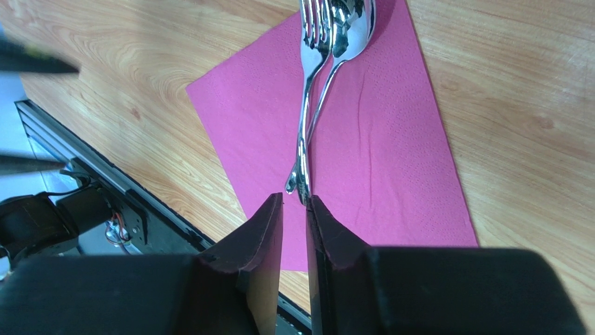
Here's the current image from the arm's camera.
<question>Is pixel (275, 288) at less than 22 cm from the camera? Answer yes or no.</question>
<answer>Yes</answer>
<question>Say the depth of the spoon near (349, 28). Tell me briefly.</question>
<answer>Approximately 16.6 cm.</answer>
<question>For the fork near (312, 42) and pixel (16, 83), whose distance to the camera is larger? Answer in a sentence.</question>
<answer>Pixel (16, 83) is further away.</answer>
